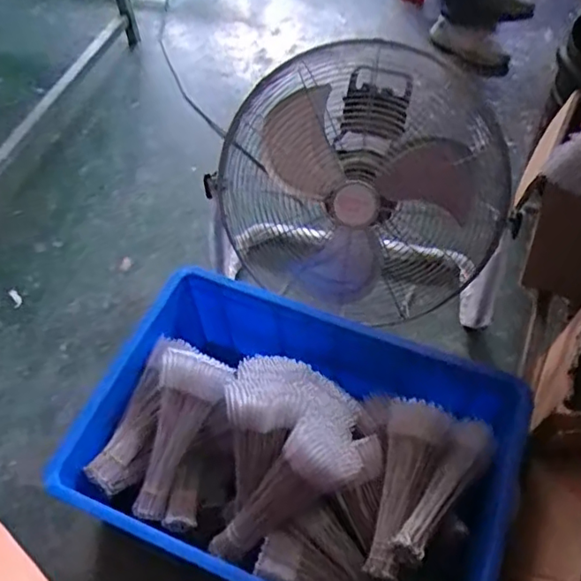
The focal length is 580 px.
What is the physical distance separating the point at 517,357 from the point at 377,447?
0.387 metres

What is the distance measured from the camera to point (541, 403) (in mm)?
930

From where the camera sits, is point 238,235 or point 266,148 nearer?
point 266,148

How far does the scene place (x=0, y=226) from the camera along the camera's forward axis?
1249 millimetres

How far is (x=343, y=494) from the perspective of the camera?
75.3 cm

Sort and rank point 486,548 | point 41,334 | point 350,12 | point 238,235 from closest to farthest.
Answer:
point 486,548, point 238,235, point 41,334, point 350,12

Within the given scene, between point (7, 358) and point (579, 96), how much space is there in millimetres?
1139

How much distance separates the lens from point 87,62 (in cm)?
128.2

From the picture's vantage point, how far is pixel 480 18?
1.406 meters

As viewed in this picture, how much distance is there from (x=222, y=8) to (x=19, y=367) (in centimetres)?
91.9

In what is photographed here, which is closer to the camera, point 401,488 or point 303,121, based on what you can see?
point 401,488

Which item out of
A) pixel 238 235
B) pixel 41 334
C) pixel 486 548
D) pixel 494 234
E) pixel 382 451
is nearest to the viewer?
pixel 486 548

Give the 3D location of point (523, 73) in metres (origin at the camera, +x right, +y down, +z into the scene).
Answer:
(0.584, -0.544, 1.458)

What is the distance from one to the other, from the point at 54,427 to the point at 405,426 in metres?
0.621

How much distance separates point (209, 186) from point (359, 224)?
0.872 ft

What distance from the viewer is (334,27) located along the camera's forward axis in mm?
1471

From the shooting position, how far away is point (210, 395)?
0.856m

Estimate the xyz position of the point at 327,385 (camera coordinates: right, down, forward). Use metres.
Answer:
(0.056, 0.145, 0.886)

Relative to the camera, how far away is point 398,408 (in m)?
0.839

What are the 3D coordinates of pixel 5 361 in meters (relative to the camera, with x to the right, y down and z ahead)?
(-0.557, 0.139, 1.135)

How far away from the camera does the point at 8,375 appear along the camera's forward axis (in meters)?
1.120

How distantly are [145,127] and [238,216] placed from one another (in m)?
0.451

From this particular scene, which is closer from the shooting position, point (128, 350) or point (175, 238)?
point (128, 350)
